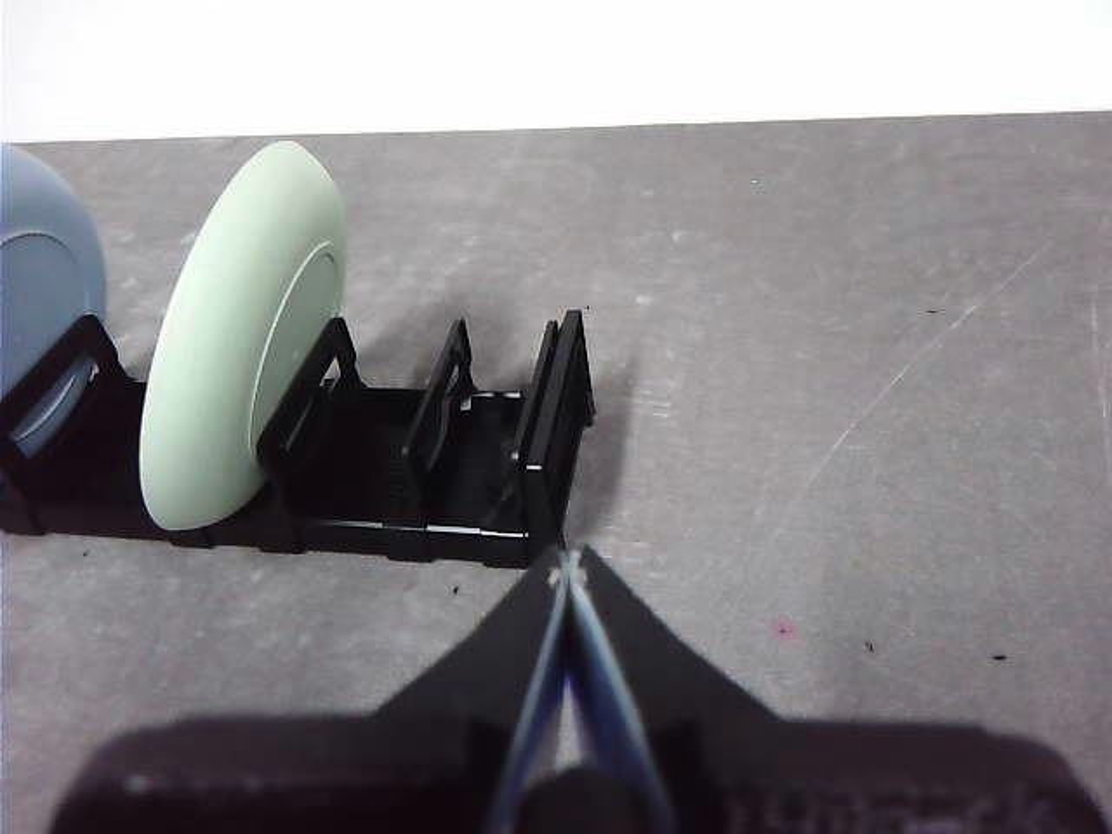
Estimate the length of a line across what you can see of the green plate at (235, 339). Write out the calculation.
Real size: about 18.1 cm
Edge pixels: (156, 523), (318, 162)
Size in pixels = sqrt((318 - 156)^2 + (523 - 162)^2) = 396 px
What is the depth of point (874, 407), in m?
0.451
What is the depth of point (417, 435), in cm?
37.2
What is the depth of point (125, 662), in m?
0.383
